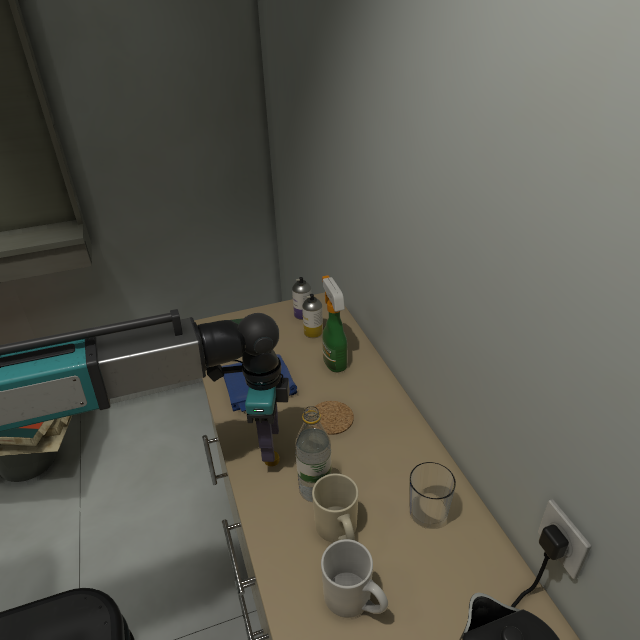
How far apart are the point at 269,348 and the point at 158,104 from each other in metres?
1.285

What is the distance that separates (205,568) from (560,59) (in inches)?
68.13

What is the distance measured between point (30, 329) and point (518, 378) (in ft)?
6.289

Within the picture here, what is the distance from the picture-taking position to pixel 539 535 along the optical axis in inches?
34.80

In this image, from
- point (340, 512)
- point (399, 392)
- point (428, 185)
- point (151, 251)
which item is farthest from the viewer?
point (151, 251)

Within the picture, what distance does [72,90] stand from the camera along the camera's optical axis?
1739mm

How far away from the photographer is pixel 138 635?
1627 mm

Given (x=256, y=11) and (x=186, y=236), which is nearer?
(x=256, y=11)

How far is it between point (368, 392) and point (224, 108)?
1195mm

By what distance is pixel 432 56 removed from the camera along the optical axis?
2.881ft

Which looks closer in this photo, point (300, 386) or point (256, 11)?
point (300, 386)

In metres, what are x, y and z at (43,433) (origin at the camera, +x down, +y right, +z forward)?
(0.376, -0.915, 1.823)

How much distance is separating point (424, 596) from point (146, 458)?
1542mm

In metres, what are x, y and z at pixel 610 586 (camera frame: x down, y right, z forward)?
(0.360, 0.393, 0.745)

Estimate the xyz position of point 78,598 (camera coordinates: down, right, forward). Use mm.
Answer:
(732, -634, 1447)

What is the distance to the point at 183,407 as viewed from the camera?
94.49 inches

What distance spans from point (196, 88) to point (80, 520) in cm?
155.5

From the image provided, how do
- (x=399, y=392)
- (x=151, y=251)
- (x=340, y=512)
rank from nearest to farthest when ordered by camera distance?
(x=340, y=512)
(x=399, y=392)
(x=151, y=251)

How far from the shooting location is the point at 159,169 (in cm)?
196.2

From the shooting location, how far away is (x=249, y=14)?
1.789 m

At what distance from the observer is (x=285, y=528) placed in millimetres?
1002

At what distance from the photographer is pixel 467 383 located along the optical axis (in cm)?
100.1

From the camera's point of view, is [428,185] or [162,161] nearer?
[428,185]
